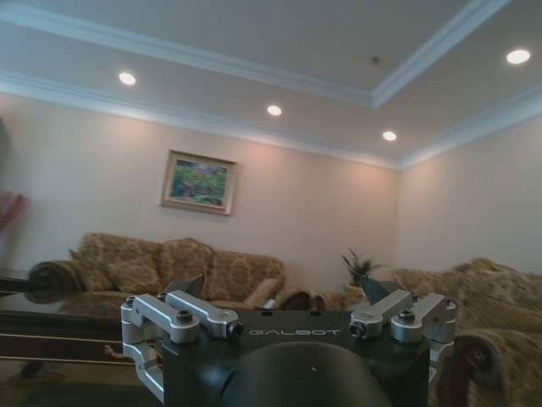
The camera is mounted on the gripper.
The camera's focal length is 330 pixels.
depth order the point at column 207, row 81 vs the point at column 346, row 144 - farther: the point at column 346, row 144
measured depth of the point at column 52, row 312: 4.8 feet
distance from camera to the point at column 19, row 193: 10.5 feet
